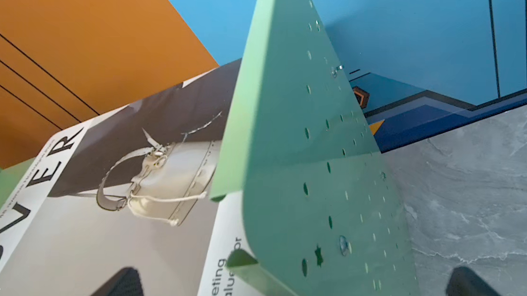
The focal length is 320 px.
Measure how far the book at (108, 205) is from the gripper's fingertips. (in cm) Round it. About 15 cm
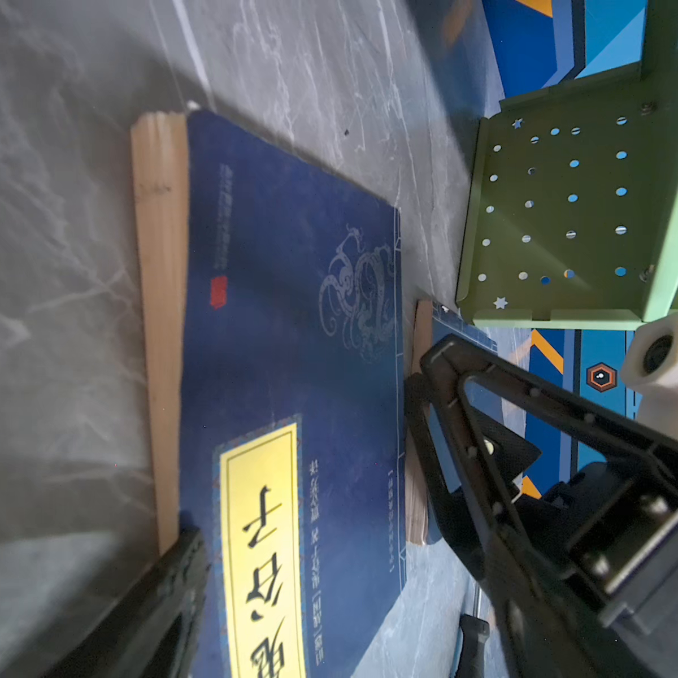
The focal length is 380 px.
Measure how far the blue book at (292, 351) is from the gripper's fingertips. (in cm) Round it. About 6 cm
